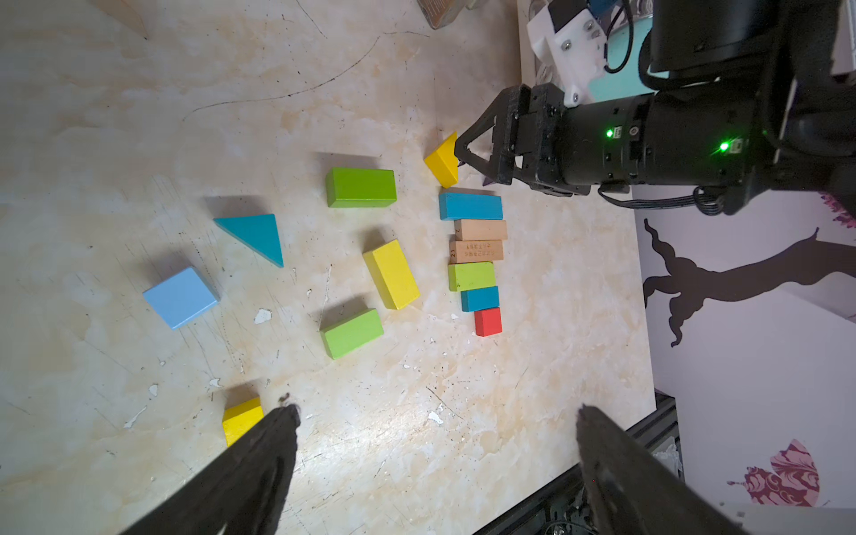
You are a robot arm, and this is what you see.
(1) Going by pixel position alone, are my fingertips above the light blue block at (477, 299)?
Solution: no
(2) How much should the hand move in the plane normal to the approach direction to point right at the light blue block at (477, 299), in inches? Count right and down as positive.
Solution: (2.2, 4.6)
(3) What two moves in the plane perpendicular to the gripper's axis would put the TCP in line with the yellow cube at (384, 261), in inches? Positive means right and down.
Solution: (-1.7, 1.7)
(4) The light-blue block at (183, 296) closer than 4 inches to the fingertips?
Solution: no
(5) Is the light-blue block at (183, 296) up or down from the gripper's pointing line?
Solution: down
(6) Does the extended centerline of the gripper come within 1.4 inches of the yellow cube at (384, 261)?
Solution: no
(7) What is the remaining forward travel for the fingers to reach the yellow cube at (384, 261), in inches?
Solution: 7.5
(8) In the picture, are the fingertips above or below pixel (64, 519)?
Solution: above
